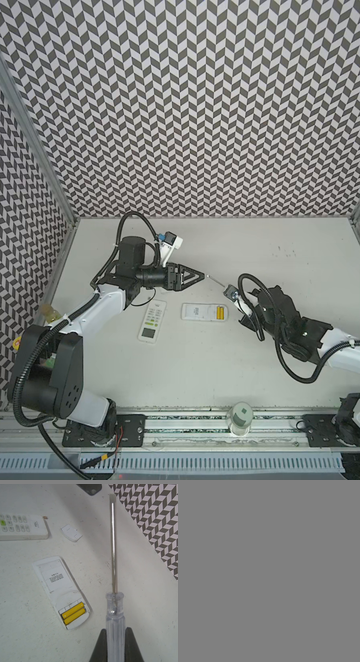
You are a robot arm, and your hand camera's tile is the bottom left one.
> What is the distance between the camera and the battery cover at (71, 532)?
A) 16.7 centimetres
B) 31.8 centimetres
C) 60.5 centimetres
B
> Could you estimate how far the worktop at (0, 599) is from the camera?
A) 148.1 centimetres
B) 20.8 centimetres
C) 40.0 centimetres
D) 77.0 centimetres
B
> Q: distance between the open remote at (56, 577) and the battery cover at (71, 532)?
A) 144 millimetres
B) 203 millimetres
A
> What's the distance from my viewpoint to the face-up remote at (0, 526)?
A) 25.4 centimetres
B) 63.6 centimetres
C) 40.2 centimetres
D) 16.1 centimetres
A
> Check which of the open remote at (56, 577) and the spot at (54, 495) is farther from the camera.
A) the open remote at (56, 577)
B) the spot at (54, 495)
B
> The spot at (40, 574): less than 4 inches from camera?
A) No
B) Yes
A
